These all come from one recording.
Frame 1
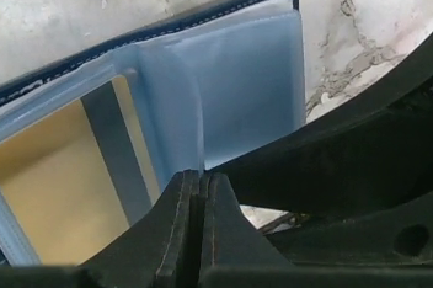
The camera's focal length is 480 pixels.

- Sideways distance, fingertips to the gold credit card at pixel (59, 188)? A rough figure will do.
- 5 cm left
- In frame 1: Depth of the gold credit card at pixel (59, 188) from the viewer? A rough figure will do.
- roughly 17 cm
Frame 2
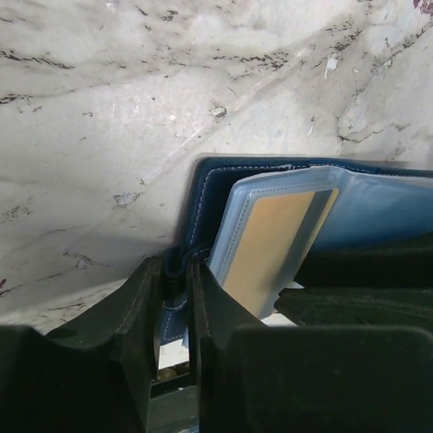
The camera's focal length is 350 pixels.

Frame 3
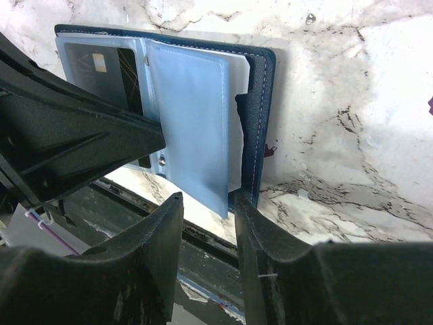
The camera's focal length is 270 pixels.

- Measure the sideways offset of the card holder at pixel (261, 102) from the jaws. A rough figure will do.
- 3 cm right
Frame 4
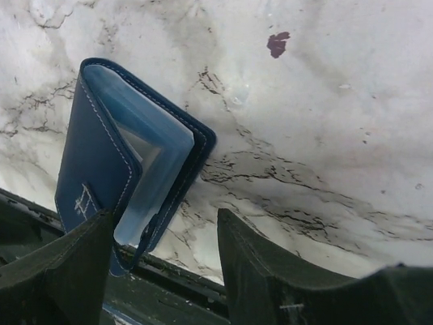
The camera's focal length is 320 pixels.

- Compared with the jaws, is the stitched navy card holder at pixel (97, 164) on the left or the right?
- left
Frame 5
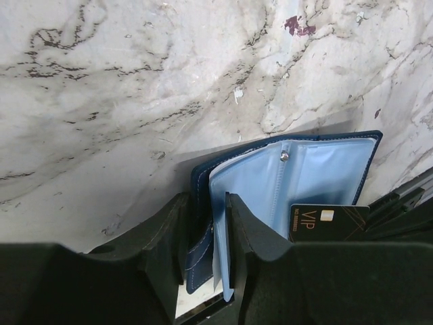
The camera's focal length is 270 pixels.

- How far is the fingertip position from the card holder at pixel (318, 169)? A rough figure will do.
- roughly 9 cm
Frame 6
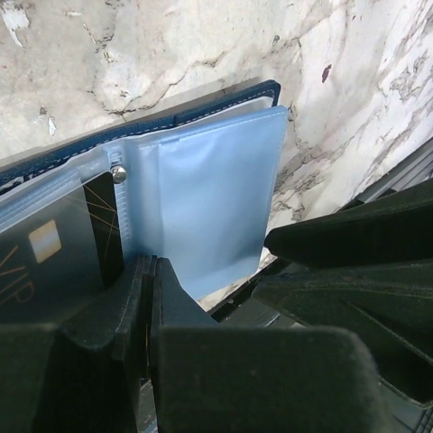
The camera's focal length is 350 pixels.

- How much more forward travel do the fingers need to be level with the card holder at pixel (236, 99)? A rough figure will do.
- roughly 4 cm
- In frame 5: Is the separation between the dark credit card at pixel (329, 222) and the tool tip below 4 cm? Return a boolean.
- false
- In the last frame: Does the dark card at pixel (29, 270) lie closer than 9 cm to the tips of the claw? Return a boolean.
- true
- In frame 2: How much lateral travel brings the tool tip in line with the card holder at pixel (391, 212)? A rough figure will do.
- 11 cm right
